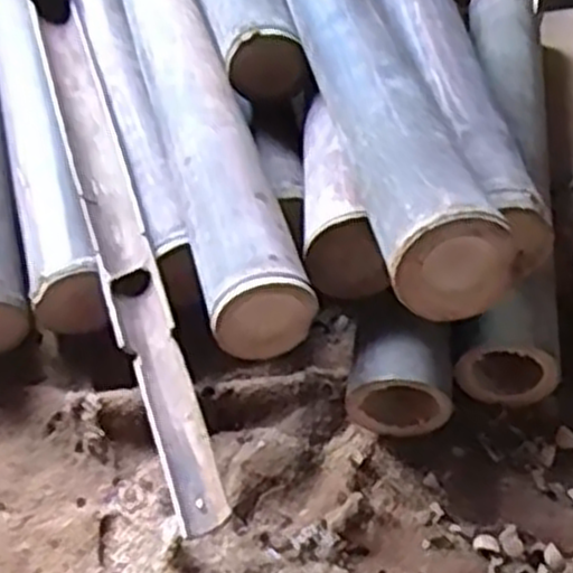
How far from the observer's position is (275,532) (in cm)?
64.1

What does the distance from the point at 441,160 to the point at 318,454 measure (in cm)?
25.7

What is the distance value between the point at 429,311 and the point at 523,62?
0.431 m

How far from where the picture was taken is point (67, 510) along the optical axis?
2.199ft

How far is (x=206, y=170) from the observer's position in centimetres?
67.8

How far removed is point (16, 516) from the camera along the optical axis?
2.213 feet

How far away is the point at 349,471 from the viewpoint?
2.173ft

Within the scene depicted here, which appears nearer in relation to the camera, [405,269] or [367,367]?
[405,269]

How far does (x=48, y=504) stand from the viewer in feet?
2.224

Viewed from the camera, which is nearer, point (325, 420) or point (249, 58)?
point (325, 420)

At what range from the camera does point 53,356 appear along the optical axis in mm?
767

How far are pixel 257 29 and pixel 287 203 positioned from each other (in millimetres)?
164

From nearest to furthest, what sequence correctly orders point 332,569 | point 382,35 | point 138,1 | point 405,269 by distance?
1. point 405,269
2. point 332,569
3. point 382,35
4. point 138,1

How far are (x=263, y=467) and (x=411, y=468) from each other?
0.358 ft

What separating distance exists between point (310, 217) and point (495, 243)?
0.205 metres

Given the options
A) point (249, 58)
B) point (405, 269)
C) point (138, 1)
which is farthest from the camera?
point (138, 1)

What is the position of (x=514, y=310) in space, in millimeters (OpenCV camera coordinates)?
(163, 17, 635)

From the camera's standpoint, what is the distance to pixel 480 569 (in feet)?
2.002

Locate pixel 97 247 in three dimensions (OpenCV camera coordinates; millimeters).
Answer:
(-154, -32, 742)

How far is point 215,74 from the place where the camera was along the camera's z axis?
787mm

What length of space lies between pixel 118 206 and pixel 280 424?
0.796 ft

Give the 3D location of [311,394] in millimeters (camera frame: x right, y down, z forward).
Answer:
(20, 84, 699)

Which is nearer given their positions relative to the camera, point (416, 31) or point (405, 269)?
point (405, 269)
